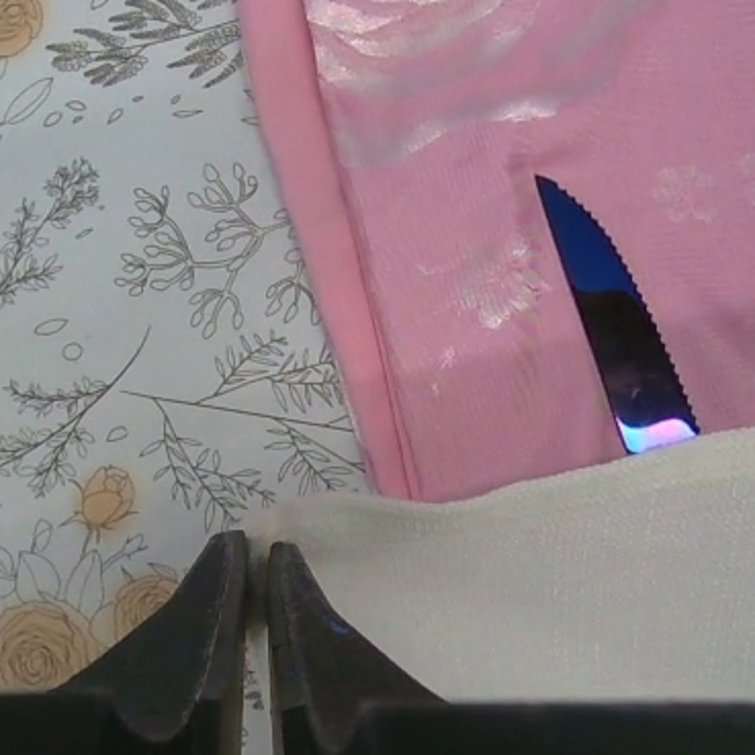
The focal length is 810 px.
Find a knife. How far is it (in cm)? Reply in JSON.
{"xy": [641, 385], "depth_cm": 21.5}
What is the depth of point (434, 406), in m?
0.222
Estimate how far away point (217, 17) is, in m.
0.248
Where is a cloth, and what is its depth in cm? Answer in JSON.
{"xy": [723, 109], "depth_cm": 21.3}
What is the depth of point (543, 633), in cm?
20.0
